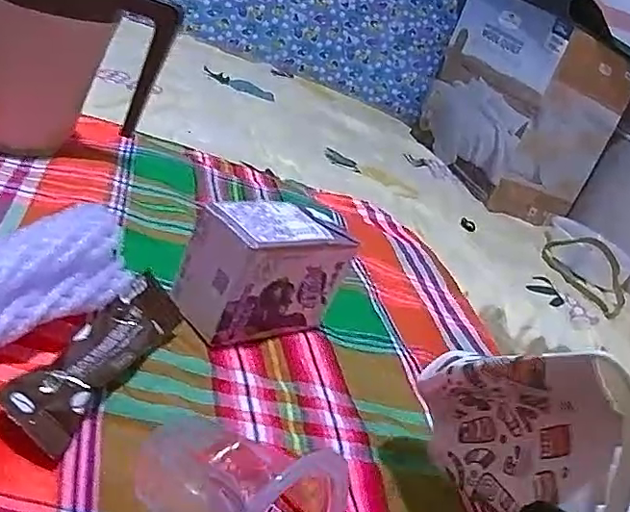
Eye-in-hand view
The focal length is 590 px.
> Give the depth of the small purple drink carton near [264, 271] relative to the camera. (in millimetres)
237mm
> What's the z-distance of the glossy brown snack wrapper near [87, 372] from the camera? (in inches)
7.0in
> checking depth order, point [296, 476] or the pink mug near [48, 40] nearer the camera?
point [296, 476]
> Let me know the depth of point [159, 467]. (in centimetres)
14.2cm
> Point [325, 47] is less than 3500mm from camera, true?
yep
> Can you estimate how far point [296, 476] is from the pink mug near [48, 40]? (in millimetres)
285mm
